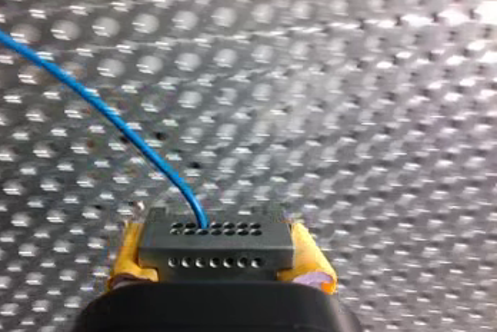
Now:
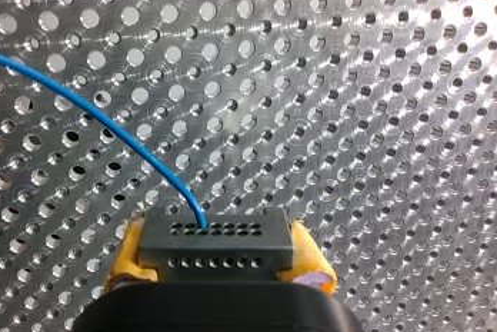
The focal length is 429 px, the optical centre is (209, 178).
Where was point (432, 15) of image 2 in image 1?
out of view
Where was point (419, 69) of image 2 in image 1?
out of view
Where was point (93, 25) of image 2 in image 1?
[224, 23]
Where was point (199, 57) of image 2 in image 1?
[323, 53]
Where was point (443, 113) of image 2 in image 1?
out of view
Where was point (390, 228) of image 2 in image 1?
out of view
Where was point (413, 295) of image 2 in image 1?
out of view
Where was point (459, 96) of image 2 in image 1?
out of view
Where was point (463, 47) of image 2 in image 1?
out of view
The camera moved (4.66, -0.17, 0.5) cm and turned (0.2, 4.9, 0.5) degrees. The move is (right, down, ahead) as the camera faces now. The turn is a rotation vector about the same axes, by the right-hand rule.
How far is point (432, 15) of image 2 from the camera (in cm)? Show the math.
Match in image 1: out of view, so can't triangulate
Depth by eye ~ 24.6 cm
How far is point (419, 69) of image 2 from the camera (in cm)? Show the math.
Match in image 1: out of view, so can't triangulate
Depth by eye ~ 25.7 cm
